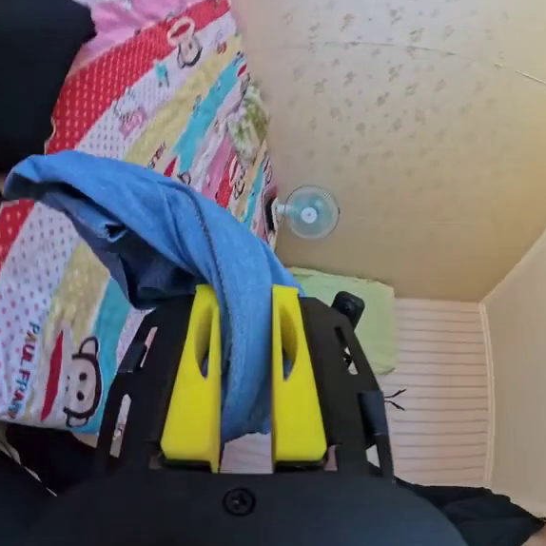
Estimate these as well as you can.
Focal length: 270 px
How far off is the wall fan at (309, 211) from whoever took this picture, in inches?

62.1 in

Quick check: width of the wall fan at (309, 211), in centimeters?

33.0 cm

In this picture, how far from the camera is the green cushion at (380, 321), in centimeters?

232.8 cm

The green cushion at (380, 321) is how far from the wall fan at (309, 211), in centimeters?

136.2 cm

